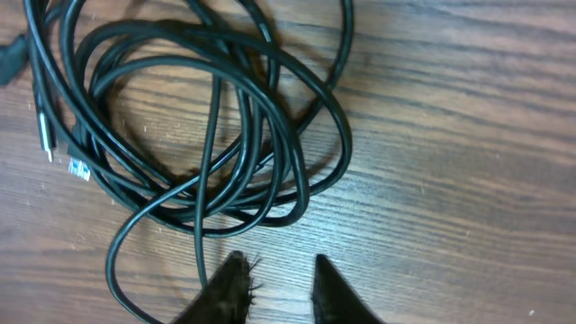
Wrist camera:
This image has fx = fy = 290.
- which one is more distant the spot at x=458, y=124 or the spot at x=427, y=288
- The spot at x=427, y=288 is further away.
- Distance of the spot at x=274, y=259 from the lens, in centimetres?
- Depth: 17.8 centimetres.
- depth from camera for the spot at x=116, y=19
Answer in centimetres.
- Estimated at 13.5 centimetres.
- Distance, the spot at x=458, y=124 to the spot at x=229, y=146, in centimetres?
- Just about 10.5 centimetres.
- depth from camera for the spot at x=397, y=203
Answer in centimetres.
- 14.7 centimetres.
